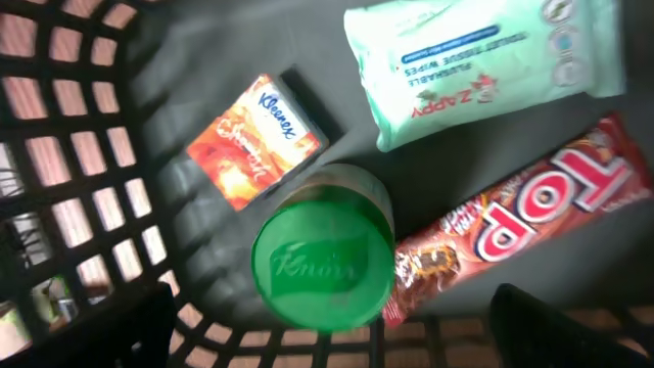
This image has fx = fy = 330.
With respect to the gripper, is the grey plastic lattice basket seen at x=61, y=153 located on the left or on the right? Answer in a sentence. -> Compared with the jaws, the grey plastic lattice basket seen at x=61, y=153 is off to the left.
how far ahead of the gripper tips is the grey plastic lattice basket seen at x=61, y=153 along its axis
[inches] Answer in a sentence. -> Counting only the direction the gripper points, the grey plastic lattice basket seen at x=61, y=153 is ahead of the jaw tips by 3.8 in.
